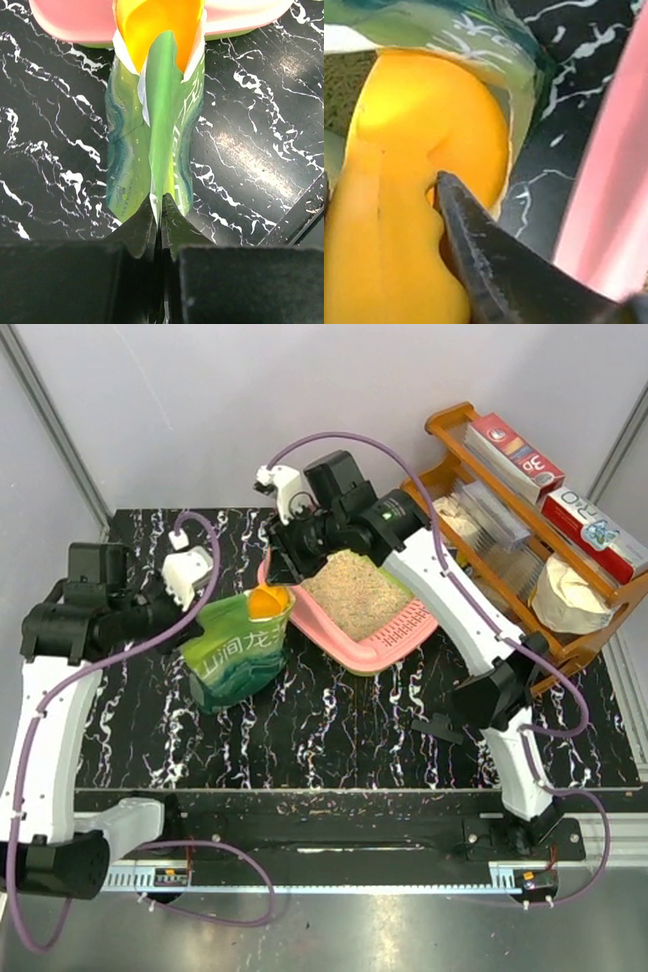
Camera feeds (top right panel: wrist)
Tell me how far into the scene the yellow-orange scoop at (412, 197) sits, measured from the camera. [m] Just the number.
0.123
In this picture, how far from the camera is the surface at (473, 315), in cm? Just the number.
8.2
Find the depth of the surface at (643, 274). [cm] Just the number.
29.5
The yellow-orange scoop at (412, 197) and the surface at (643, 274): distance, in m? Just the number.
0.195
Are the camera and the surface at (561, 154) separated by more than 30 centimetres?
yes
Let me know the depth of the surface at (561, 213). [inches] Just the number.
16.7
